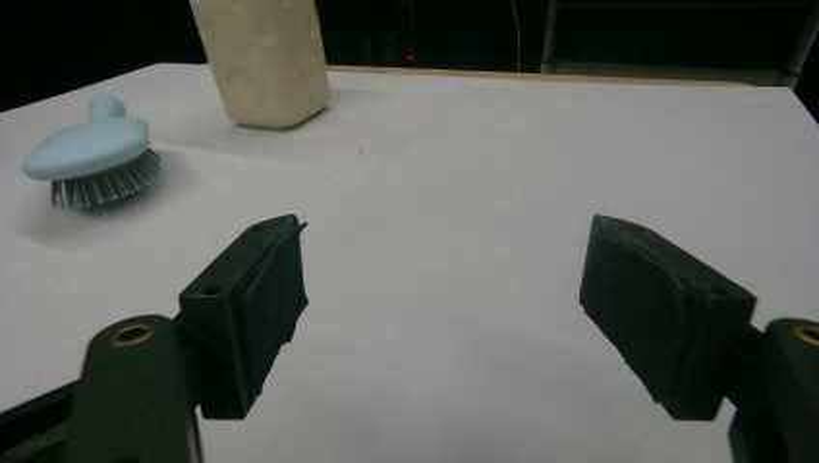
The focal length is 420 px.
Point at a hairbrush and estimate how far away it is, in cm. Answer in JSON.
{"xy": [95, 159], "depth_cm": 24.8}
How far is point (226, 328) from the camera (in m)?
0.068
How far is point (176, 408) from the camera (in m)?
0.051
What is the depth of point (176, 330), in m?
0.068
